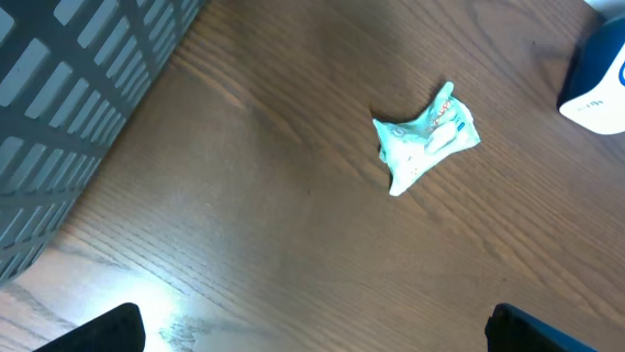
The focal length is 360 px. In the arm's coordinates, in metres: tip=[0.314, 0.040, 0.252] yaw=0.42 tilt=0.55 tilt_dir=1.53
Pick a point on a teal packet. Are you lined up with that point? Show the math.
Teal packet: pixel (421, 141)
Going straight down, the gripper lands at: (239, 240)
Offset right in the image: about 0.176 m
Offset up in the image: about 0.103 m
Image right, in the arm's axes = (cos(yaw), sin(yaw)) = (cos(0.42), sin(0.42)) = (0.913, 0.408)
Image up, in the arm's axes = (-sin(yaw), cos(yaw)) = (-0.408, 0.913)
Move = offset right * image right + offset up * image up = 0.176 * (0.913, 0.408) + 0.103 * (-0.408, 0.913) = (0.119, 0.166) m
Target = tip + move = (0.314, 0.040) + (0.119, 0.166) = (0.433, 0.206) m
Length of the move = sqrt(0.119^2 + 0.166^2) = 0.204 m
Lined up (within 0.02 m)? 0.204 >= 0.02, so no
